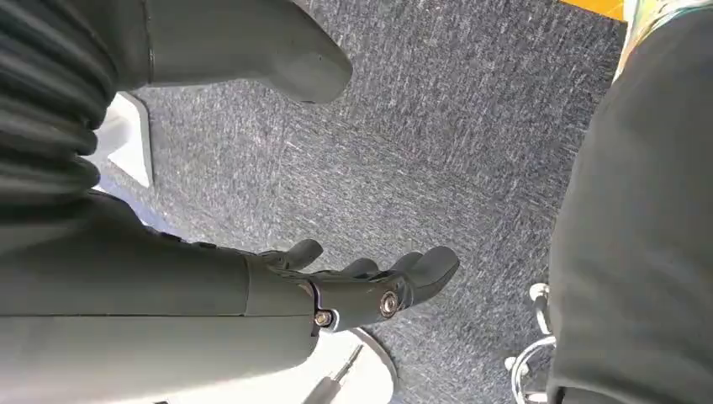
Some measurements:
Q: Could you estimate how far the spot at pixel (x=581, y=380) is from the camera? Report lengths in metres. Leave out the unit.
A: 0.167
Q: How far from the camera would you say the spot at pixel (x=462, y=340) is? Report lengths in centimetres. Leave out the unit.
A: 78.2
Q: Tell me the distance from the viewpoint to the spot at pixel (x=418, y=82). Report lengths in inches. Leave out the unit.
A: 23.5
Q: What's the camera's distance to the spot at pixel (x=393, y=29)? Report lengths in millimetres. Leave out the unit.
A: 582
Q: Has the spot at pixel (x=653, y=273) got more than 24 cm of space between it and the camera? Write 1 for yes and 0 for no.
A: 0
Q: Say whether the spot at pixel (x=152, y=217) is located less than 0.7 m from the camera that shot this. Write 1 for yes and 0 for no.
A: 0
